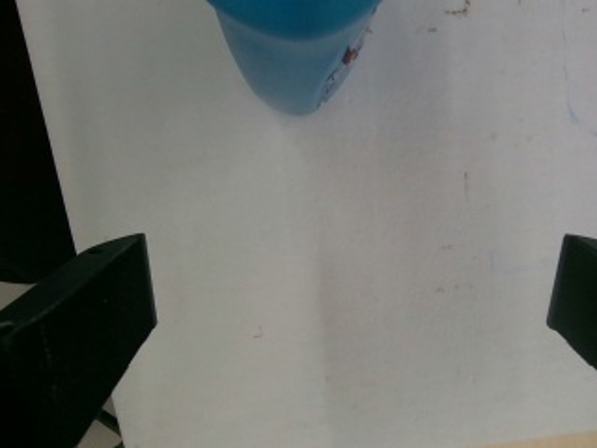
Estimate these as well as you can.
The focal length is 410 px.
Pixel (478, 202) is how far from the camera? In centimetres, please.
24.1 centimetres.
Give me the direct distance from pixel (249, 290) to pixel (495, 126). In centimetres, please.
17.7 centimetres.
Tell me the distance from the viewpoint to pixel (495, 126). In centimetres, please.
23.3 centimetres.
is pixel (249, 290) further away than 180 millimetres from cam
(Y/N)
Y.
